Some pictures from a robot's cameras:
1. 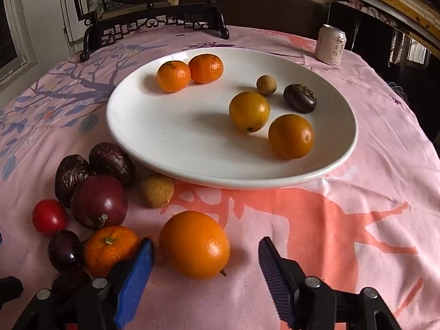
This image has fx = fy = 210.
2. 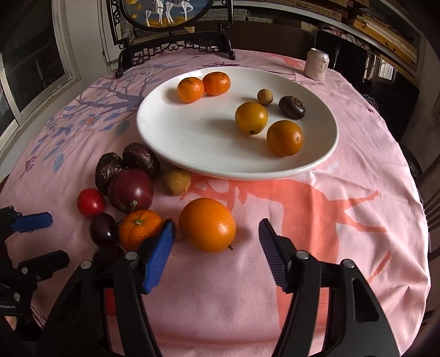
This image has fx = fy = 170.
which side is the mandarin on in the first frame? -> left
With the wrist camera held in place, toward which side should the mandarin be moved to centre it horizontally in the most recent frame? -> right
